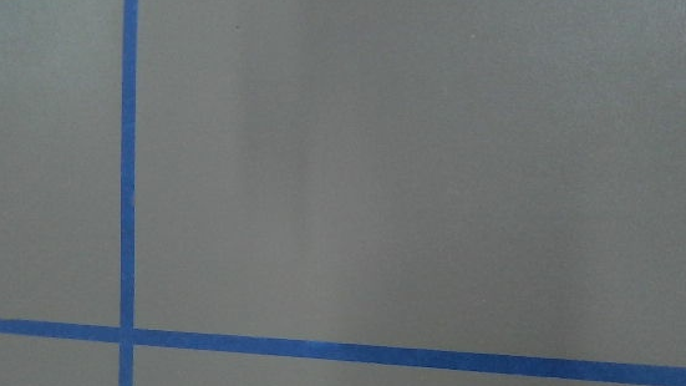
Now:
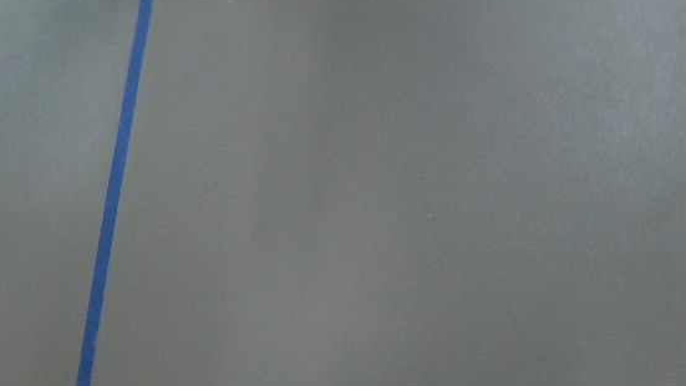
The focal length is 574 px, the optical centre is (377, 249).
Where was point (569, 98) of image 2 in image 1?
out of view
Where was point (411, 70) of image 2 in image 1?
out of view
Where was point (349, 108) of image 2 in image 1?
out of view
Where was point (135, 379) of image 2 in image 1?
[176, 233]
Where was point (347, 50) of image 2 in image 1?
out of view
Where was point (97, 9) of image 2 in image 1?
out of view
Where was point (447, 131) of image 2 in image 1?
out of view
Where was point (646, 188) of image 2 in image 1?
out of view
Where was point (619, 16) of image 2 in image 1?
out of view
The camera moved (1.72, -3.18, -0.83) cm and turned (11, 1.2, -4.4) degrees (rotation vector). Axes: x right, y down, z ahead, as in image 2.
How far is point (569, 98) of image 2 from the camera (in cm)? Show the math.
Same point in image 1: out of view, so can't triangulate
Depth ~ 33.3 cm
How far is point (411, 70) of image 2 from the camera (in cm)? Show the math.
Same point in image 1: out of view, so can't triangulate
Depth ~ 35.8 cm
